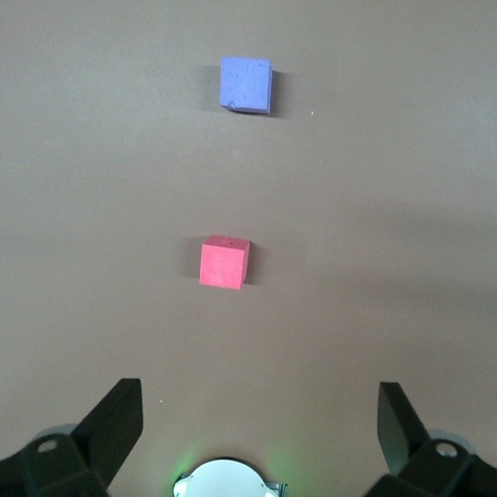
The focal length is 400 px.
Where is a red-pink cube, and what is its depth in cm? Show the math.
Pixel: (225, 262)
Opposite edges: (199, 258), (248, 265)
Size in pixels = √((248 − 199)² + (265 − 258)²) = 49 px
Actual size ≈ 6.8 cm
Depth = focal length × actual size ÷ size in pixels = 400 × 6.8 ÷ 49 = 55.5 cm
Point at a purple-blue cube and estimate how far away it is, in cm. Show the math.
Pixel: (246, 84)
Opposite edges: (220, 84), (271, 86)
Size in pixels = √((271 − 220)² + (86 − 84)²) = 51 px
Actual size ≈ 6.5 cm
Depth = focal length × actual size ÷ size in pixels = 400 × 6.5 ÷ 51 = 51.0 cm
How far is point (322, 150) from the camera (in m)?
0.578
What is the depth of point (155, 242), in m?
0.622
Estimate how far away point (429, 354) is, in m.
0.649
